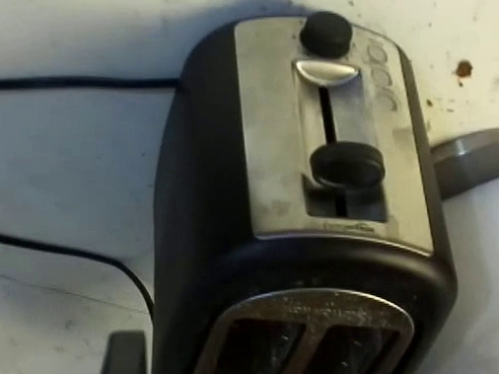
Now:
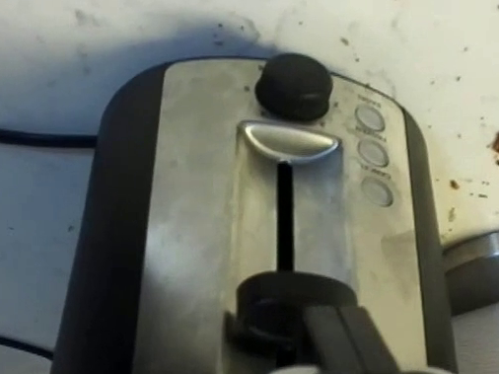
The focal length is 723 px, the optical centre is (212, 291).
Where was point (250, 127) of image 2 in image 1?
[299, 63]
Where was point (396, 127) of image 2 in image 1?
[395, 59]
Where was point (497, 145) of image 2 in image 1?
[459, 71]
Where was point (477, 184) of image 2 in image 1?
[446, 101]
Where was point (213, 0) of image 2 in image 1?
out of view
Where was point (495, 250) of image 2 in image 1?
[460, 150]
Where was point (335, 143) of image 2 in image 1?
[356, 71]
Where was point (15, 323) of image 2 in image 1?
[93, 236]
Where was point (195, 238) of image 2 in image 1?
[274, 135]
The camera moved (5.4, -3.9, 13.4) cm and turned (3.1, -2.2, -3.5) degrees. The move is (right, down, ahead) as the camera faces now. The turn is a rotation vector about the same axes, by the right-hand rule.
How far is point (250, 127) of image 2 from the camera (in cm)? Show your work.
Same point in image 1: (299, 63)
Lens distortion: small
Without the rotation = (299, 63) rotated by (-3.1, 2.2, 3.5) degrees = (338, 111)
Shift in x = 338 - 250 = 88 px
Pixels from centre = 338 - 212 = 126 px
Depth = (focal length * move right - pixels from centre * move ahead) / shift = (723 * 5.4 - 126 * 13.4) / 88 = (3904.2 - 1688.4) / 88 = 2215.8 / 88 = 25.2 cm
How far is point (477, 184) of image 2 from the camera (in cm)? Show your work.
Same point in image 1: (446, 101)
Lens distortion: small
Without the rotation = (446, 101) rotated by (-3.1, 2.2, 3.5) degrees = (484, 155)
Shift in y = 155 - 184 = -29 px
Pixels from centre = 155 - 291 = -136 px
Depth = (focal length * move down - pixels from centre * move ahead) / shift = (723 * (-3.9) - (-136) * 13.4) / (-29) = (-2819.7 - (-1822.4)) / (-29) = -997.3 / (-29) = 34.4 cm
